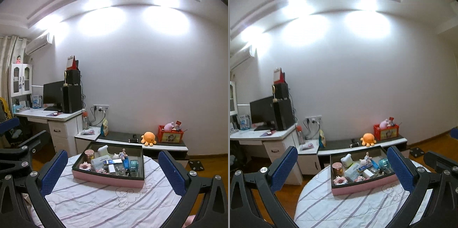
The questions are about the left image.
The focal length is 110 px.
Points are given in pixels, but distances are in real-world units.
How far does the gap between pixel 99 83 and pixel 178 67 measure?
113.9 cm

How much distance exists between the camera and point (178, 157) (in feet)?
3.519

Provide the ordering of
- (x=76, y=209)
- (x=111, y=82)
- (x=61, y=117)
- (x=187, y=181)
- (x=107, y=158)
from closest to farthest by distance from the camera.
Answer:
(x=187, y=181) → (x=76, y=209) → (x=107, y=158) → (x=61, y=117) → (x=111, y=82)

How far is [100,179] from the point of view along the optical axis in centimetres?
34.2

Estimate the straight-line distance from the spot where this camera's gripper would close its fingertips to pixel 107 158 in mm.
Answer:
354

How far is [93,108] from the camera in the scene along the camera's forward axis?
1594 millimetres

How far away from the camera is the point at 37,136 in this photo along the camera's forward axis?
105 mm

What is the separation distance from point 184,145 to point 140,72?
3.643 feet

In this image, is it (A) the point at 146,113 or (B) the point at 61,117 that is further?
(A) the point at 146,113

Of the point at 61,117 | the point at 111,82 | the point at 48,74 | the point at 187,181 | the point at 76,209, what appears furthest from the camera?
the point at 48,74

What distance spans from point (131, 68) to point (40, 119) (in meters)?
1.417

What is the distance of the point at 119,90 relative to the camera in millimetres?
1455

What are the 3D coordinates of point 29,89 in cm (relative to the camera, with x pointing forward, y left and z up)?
(181.3, 187.4, 59.0)

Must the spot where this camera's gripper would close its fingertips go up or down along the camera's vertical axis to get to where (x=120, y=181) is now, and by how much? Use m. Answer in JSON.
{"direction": "down", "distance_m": 0.193}

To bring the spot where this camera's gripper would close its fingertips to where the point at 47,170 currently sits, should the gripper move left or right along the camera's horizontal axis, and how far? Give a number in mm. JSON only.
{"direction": "left", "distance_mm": 56}

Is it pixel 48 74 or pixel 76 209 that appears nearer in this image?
pixel 76 209

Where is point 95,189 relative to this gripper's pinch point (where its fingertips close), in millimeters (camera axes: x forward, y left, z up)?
(191, 67, -228)

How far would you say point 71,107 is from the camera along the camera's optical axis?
1.330m

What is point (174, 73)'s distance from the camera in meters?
1.223

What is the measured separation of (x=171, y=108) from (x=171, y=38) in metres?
1.022

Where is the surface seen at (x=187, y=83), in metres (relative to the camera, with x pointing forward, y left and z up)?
(1.208, -1.004, 0.430)

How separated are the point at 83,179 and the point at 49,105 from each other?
1796 mm

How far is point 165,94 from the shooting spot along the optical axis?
1.320 metres

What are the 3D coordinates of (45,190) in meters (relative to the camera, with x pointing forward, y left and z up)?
(0.058, 0.056, -0.061)

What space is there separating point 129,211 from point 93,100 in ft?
4.855

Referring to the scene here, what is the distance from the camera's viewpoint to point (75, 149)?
1.356 meters

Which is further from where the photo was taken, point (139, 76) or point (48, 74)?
point (48, 74)
